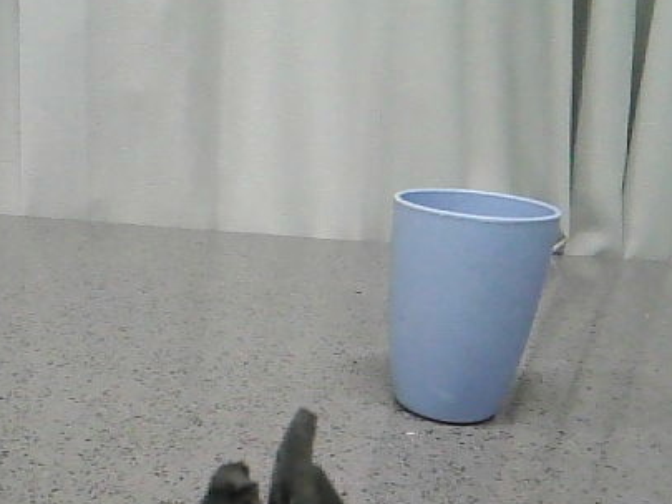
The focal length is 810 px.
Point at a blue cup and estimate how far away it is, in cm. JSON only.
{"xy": [470, 251], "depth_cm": 36.0}
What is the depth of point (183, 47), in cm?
73.0
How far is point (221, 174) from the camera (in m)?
0.773
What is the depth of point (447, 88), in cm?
74.7
